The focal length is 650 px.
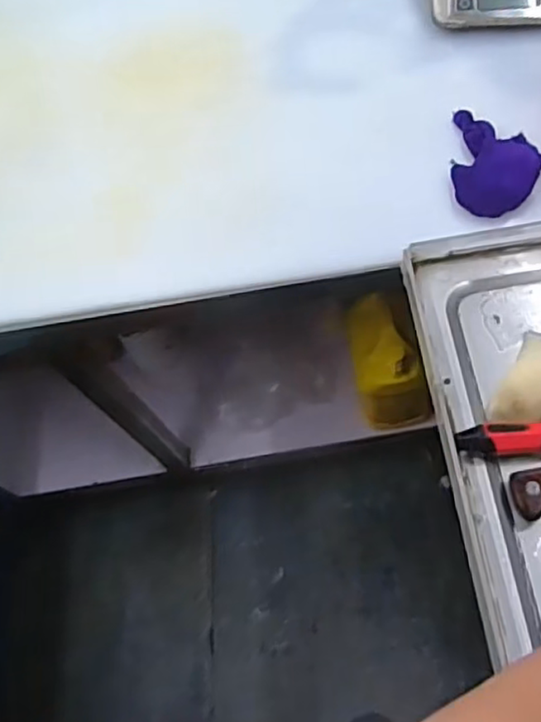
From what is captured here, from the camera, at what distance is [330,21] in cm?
96.5

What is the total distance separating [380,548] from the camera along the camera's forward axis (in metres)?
1.534

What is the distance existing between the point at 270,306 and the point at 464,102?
2.153 feet

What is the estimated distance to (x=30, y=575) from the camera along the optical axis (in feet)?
5.037

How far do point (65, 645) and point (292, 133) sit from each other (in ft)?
3.751

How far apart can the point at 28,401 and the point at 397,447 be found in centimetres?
80.5

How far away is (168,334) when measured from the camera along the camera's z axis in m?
1.416

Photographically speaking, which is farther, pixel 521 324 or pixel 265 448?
pixel 265 448

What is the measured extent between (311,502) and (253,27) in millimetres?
968

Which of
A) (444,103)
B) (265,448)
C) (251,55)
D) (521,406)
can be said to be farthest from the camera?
(265,448)

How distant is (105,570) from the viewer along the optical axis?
1539mm

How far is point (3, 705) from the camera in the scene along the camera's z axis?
1.441 m

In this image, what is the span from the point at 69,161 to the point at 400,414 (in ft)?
2.473

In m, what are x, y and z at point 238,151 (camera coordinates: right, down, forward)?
(-0.046, -0.312, 0.938)

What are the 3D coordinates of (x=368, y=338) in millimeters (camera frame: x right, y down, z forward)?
(179, -44, 1161)

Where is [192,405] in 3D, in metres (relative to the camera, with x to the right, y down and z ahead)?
(-0.157, 0.083, 1.436)

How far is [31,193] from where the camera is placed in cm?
98.7

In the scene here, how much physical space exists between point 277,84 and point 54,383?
2.611 feet

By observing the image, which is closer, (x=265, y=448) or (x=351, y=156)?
(x=351, y=156)

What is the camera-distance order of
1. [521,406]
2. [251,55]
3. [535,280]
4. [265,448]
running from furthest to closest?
[265,448] > [251,55] > [535,280] > [521,406]

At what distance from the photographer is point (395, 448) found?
155.0cm

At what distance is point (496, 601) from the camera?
1.981 ft

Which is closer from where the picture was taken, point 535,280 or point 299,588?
point 535,280
